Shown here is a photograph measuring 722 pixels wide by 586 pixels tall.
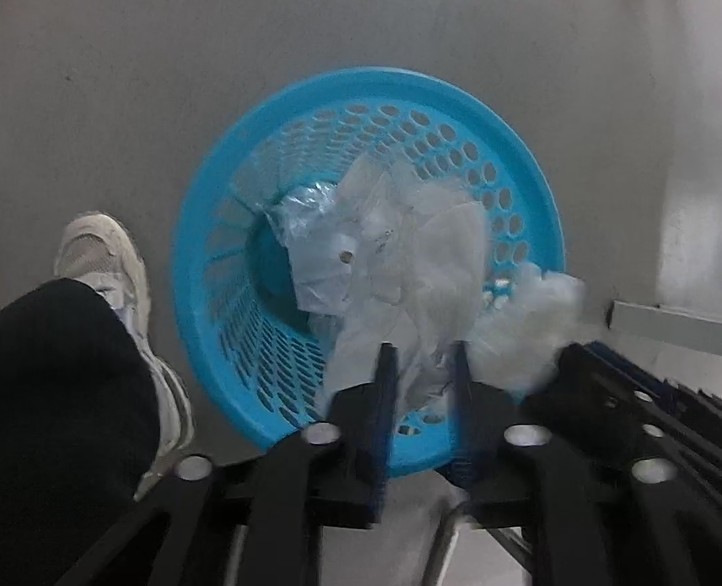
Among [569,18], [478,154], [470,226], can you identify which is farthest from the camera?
[569,18]

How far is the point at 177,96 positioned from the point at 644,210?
77.8 centimetres

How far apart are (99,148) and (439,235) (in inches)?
17.52

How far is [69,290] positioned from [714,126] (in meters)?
1.235

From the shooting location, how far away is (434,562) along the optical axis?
598 mm

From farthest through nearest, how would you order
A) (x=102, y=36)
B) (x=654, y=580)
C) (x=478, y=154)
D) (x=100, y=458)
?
1. (x=102, y=36)
2. (x=478, y=154)
3. (x=100, y=458)
4. (x=654, y=580)

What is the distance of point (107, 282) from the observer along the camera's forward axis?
0.366 m

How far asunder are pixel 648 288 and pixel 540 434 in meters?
0.772

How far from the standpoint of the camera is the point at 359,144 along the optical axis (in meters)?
0.351

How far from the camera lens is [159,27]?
0.389m

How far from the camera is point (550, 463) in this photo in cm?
6.7

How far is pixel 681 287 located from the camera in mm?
692

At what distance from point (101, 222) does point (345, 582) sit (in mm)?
621

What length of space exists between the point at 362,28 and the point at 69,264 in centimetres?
44.6

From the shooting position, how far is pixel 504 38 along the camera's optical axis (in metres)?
0.507

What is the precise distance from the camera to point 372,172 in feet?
0.531

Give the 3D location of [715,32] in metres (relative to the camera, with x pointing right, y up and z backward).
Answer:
(0.968, 0.724, -0.660)

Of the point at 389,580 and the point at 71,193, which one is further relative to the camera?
the point at 389,580

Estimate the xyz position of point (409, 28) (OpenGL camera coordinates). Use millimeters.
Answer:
(54, 351, -471)

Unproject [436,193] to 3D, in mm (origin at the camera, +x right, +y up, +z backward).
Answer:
(28, 37, -151)

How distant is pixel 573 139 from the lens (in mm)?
561

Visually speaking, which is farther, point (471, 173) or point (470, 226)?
point (471, 173)

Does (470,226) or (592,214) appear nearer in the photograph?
(470,226)
